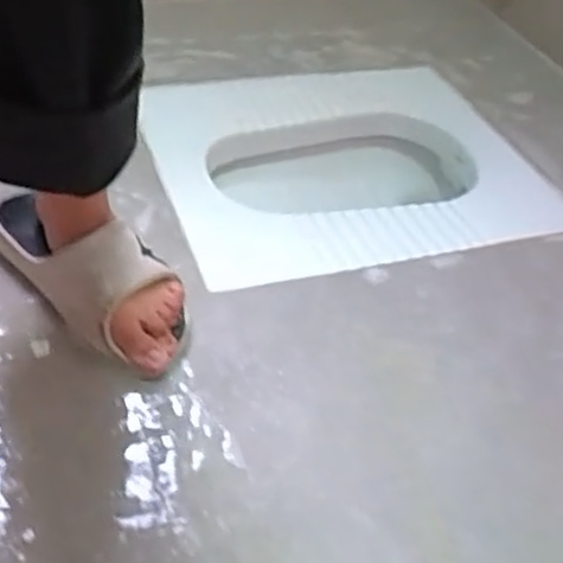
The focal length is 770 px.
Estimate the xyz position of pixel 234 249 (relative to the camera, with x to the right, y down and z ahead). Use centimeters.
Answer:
(-6.9, -4.9, 110.0)

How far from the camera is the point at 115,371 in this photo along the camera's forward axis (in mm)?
811

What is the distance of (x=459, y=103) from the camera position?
1.356m

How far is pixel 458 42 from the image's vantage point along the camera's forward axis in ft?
4.829

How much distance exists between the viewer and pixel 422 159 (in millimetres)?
1339

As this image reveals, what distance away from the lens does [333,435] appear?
78.5 cm

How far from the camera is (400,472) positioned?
30.25 inches

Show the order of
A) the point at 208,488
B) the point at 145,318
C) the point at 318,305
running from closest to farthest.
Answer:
1. the point at 208,488
2. the point at 145,318
3. the point at 318,305

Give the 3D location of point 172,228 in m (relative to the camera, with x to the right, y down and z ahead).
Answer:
(-0.142, -0.072, 0.993)

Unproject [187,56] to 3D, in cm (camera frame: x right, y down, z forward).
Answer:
(-17.0, -40.8, 134.9)

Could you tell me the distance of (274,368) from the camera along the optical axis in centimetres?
84.1

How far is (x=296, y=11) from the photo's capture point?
1515 mm

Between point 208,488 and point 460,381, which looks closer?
point 208,488

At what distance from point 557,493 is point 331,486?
0.726ft

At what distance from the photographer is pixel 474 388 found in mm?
855

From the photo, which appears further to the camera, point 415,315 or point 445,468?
point 415,315

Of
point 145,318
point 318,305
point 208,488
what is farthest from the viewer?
point 318,305

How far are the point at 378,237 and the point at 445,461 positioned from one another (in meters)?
0.351

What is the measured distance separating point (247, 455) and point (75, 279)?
25.9cm

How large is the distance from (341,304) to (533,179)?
0.472 meters

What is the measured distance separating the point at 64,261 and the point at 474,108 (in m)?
0.845

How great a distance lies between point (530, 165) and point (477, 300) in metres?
0.325
